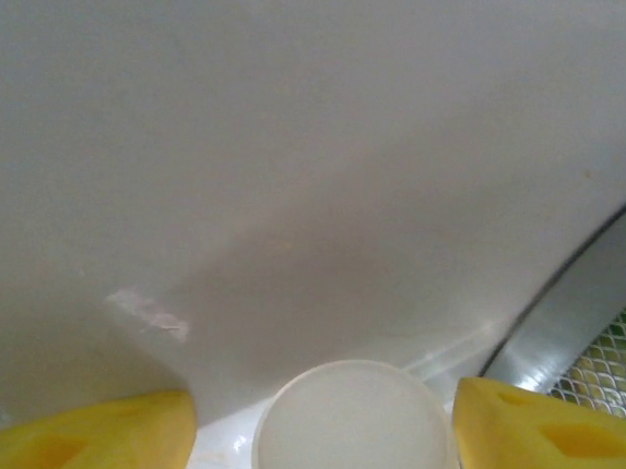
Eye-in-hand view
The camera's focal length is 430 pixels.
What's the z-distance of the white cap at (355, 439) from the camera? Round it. about 8 centimetres
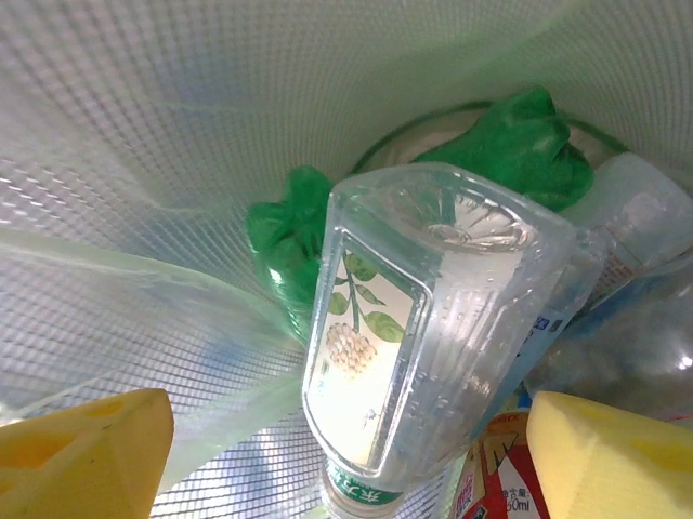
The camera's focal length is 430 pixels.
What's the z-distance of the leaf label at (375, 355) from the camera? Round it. about 12 centimetres
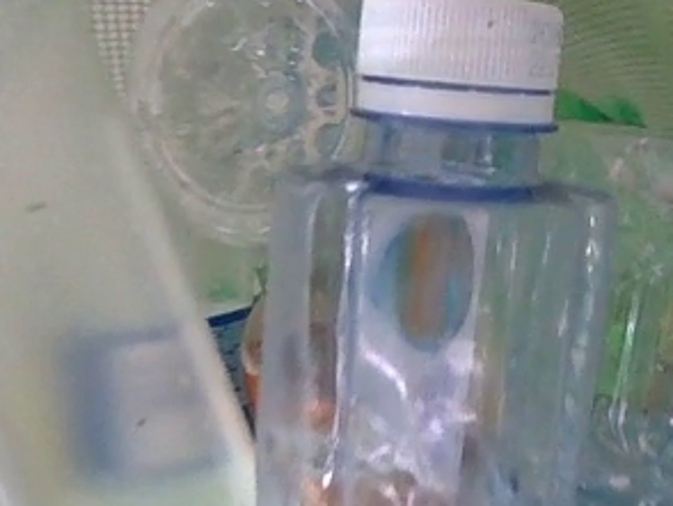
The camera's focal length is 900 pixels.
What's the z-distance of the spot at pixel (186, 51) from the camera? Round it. about 20 centimetres
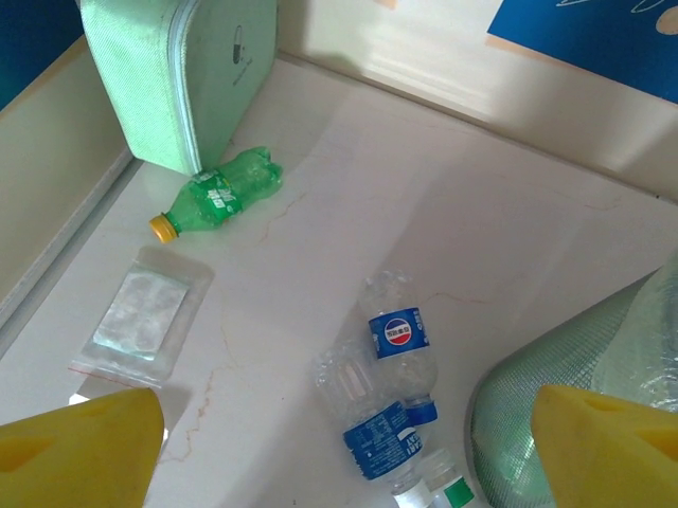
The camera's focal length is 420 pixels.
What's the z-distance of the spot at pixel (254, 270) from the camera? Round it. about 48 centimetres
